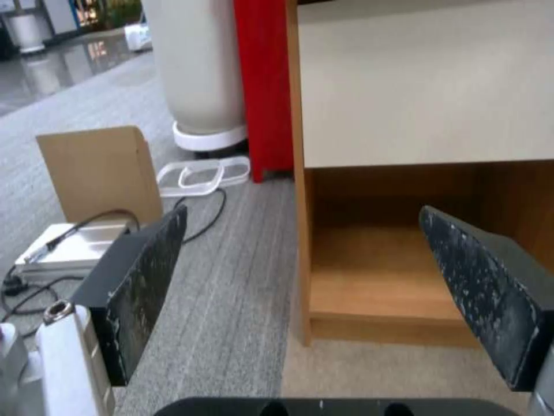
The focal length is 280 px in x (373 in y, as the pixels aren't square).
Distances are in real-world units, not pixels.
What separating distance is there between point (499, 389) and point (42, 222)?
1230 millimetres

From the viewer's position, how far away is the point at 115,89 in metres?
2.204

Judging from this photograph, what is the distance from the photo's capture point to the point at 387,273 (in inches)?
20.61

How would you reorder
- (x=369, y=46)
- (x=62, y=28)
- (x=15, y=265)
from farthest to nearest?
(x=62, y=28) > (x=15, y=265) > (x=369, y=46)

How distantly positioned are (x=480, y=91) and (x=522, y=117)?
5.4 cm

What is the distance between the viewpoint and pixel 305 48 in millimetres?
307

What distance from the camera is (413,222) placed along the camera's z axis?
61.9cm

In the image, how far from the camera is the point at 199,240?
0.769m

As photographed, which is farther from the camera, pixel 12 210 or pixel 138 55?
pixel 138 55

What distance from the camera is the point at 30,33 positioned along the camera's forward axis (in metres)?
4.435

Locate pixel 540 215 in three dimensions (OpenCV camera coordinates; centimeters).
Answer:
(42.7, 0.9, 45.4)

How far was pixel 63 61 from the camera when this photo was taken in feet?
11.853

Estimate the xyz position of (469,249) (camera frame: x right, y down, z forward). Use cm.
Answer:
(6.4, 1.0, 9.3)

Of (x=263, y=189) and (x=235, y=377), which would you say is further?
(x=263, y=189)

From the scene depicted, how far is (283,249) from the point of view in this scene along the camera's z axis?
2.330 ft

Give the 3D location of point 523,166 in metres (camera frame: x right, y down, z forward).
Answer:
(0.436, -0.056, 0.495)

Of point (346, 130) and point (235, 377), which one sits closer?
point (346, 130)

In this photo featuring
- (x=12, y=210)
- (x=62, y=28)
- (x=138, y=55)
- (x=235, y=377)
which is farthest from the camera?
(x=62, y=28)

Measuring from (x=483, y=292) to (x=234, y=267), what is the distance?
62.5 centimetres

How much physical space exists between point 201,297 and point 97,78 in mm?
2683

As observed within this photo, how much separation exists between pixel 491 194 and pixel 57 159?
3.621 ft

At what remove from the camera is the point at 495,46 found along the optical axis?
0.931ft

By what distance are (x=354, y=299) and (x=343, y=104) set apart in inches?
10.65
